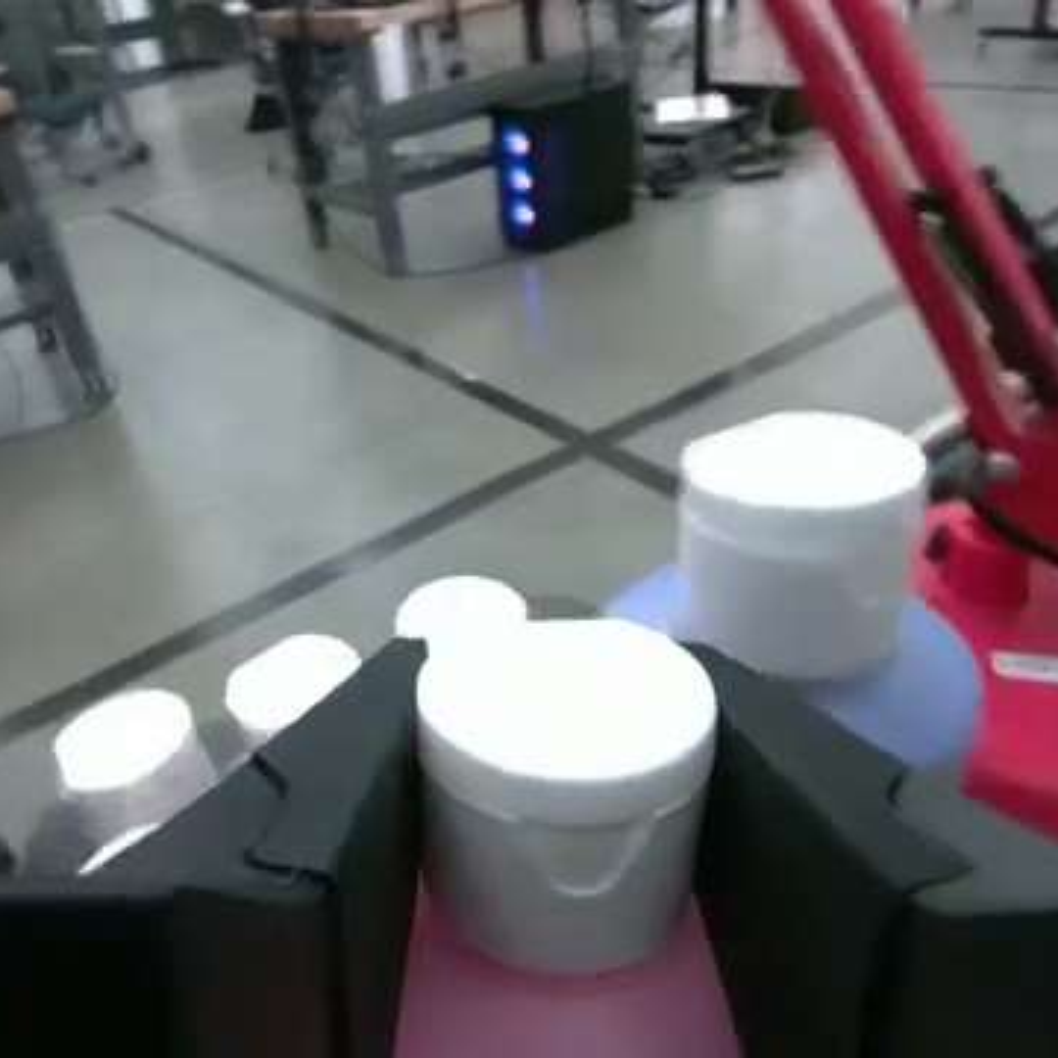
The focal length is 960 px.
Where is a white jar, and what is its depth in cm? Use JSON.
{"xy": [562, 709], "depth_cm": 8.3}
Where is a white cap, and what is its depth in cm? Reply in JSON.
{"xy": [283, 680], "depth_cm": 18.9}
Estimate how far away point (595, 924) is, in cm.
8.2
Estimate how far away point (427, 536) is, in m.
1.956
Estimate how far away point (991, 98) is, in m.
4.139
